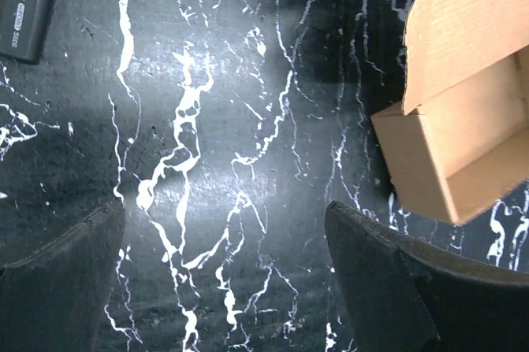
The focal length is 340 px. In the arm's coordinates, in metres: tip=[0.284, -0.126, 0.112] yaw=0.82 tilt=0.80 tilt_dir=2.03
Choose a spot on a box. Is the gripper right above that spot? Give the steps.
Box: at (472, 131)
Going straight down, the gripper lands at: (177, 172)
Offset right in the image ≈ 0.283 m
Offset up in the image ≈ 0.027 m
Image right, in the arm's axes = (cos(yaw), sin(yaw)) = (cos(0.82), sin(0.82)) = (0.682, 0.731)
Image up, in the arm's axes = (-sin(yaw), cos(yaw)) = (-0.731, 0.682)
Move = offset right · image right + offset up · image up = 0.283 · (0.682, 0.731) + 0.027 · (-0.731, 0.682) = (0.173, 0.225) m
Target = tip + move = (0.284, -0.126) + (0.173, 0.225) = (0.457, 0.099) m
Distance to move = √(0.173² + 0.225²) = 0.284 m
Lined up (within 0.02 m)? 0.284 ≥ 0.02, so no
